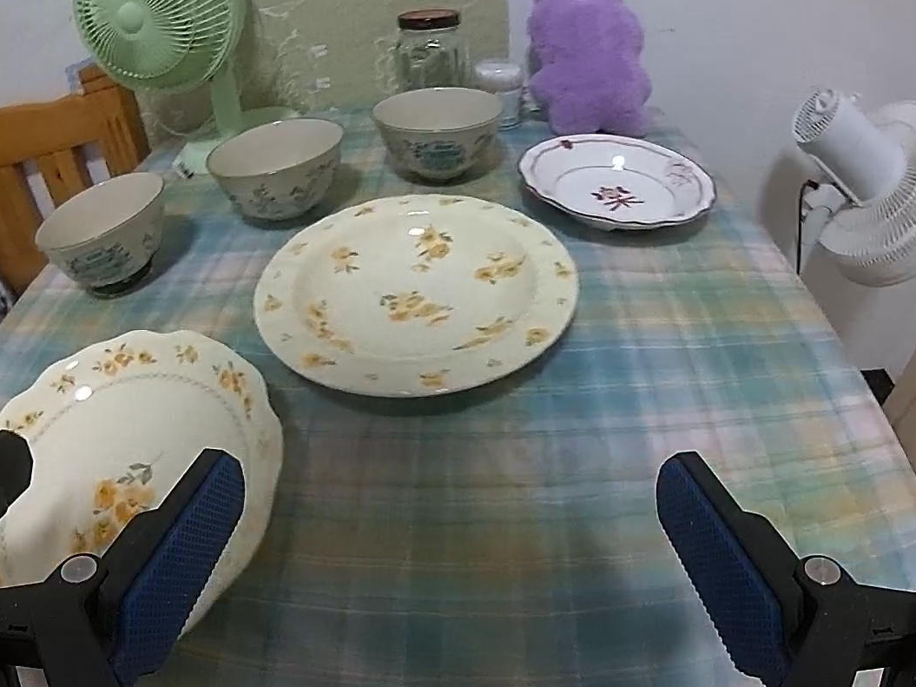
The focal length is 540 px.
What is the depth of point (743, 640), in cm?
6.5
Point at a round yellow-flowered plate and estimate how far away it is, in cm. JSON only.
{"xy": [407, 294], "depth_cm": 37.2}
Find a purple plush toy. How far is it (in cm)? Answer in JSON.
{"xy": [590, 82], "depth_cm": 55.6}
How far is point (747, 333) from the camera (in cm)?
33.3
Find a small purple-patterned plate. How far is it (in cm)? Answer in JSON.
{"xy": [605, 181], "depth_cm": 49.3}
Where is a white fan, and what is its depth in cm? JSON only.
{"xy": [889, 208], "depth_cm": 51.7}
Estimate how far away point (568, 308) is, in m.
0.313
